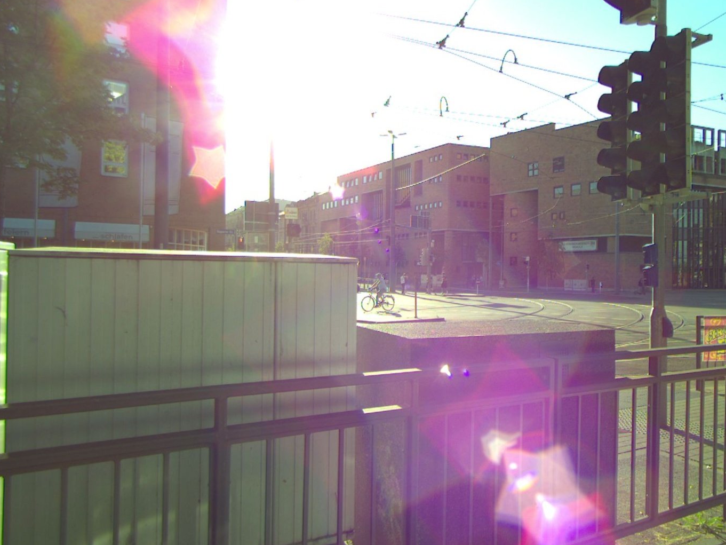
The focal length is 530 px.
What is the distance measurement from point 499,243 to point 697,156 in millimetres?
27986

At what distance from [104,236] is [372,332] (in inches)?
718

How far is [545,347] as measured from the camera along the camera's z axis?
35.4 feet

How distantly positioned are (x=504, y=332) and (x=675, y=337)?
412 cm

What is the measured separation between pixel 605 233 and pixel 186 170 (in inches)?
2018

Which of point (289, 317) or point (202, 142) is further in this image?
point (202, 142)

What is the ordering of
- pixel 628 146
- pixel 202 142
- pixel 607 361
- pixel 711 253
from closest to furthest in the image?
pixel 628 146 → pixel 607 361 → pixel 202 142 → pixel 711 253

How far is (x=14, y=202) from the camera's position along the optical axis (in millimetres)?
24354

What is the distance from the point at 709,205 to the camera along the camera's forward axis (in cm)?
6209

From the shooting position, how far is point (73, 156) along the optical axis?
20976mm

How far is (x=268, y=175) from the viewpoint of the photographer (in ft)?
108

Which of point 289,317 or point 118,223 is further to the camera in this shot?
point 118,223

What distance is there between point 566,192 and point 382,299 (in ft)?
161

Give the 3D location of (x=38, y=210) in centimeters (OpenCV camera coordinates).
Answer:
(-1460, -269, 2474)

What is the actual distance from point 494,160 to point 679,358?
6942 centimetres

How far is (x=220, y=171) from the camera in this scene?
28.1 meters

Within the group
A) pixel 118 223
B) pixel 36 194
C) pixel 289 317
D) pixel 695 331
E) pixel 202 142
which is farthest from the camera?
pixel 202 142

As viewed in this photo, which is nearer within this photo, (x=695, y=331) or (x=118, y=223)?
(x=695, y=331)

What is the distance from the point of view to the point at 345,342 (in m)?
11.5

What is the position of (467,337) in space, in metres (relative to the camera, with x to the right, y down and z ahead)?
(2.49, 1.49, 12.39)

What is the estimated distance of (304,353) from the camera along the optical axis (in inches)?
394

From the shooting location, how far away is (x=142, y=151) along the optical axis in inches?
876

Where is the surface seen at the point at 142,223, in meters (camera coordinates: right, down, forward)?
(-10.73, -2.31, 26.46)
